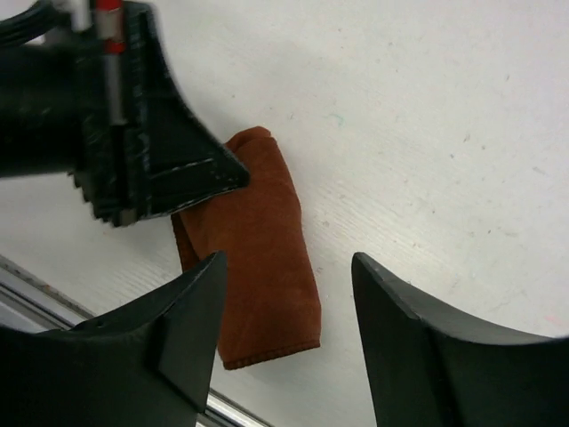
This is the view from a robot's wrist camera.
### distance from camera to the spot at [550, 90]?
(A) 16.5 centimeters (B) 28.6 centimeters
B

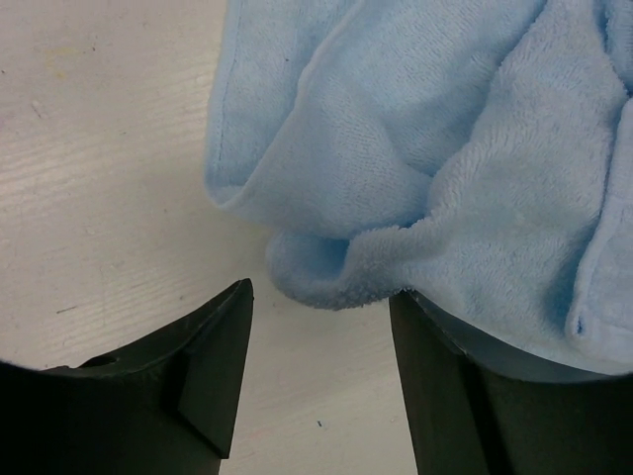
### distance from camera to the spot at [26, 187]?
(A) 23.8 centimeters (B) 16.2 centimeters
B

